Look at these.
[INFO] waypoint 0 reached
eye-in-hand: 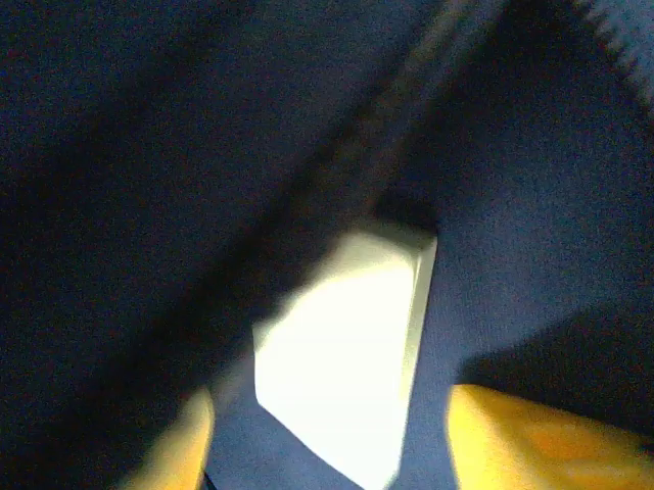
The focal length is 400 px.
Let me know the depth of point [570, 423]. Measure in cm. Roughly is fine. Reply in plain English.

About 7cm from the camera.

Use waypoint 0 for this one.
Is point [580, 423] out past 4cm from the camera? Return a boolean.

True

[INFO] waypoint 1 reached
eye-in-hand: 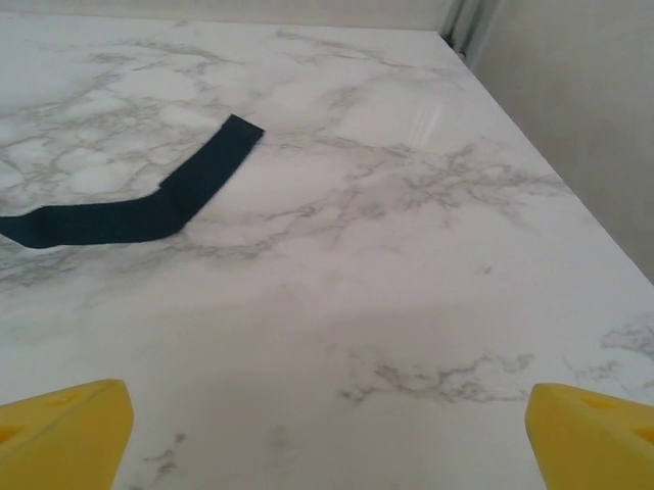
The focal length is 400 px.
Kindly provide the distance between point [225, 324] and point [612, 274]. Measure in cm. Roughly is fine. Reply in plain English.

I get 22cm.

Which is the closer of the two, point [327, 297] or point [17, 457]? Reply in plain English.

Point [17, 457] is closer to the camera.

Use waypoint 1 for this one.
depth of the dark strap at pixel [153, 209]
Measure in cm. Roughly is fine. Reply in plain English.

Its depth is about 21cm.

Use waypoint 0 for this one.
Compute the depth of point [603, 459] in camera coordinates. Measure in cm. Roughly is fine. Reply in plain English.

Approximately 6cm.

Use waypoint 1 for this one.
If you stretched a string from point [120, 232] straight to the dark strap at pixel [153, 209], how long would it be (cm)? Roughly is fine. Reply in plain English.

Around 2cm.

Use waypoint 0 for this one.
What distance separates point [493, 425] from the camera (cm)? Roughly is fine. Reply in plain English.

Close to 7cm.

